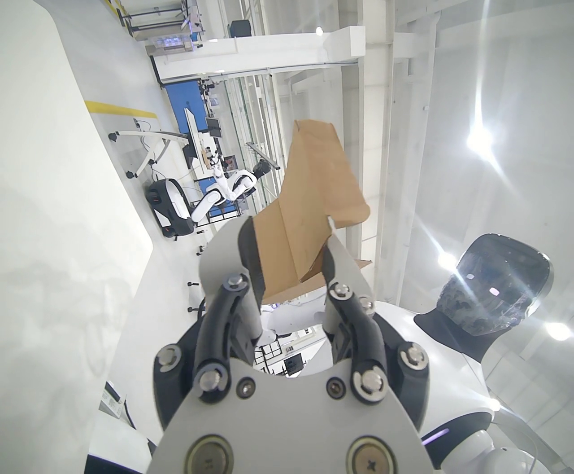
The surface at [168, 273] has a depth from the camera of 2.57 meters.
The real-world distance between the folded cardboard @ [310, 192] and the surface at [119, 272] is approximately 0.51 meters.
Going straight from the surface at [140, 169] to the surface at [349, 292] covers 2.88 meters.
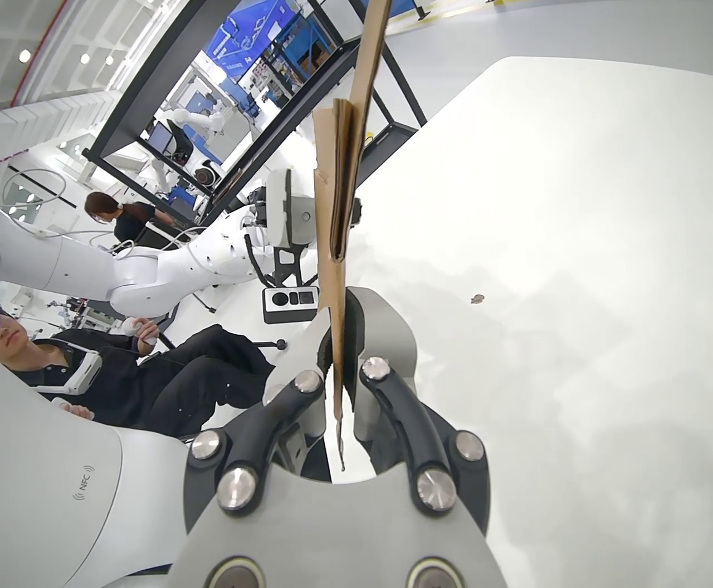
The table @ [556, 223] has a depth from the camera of 0.28 meters.
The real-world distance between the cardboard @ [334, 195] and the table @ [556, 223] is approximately 0.31 meters.
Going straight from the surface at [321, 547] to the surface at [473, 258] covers 0.33 meters.
